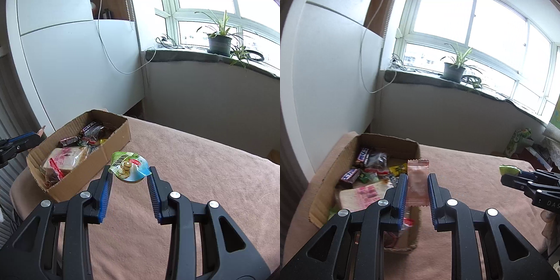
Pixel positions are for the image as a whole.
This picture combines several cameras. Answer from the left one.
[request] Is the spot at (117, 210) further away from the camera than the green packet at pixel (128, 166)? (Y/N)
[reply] Y
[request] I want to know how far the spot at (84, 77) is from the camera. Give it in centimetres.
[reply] Around 43.3 centimetres.
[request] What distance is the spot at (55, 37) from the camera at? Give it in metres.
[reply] It's roughly 0.262 metres from the lens.
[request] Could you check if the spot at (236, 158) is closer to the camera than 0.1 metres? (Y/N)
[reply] N
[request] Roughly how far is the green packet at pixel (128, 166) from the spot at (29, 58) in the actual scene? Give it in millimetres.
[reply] Around 419 millimetres.
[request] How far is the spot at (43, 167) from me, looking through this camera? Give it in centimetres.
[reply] Approximately 24.6 centimetres.
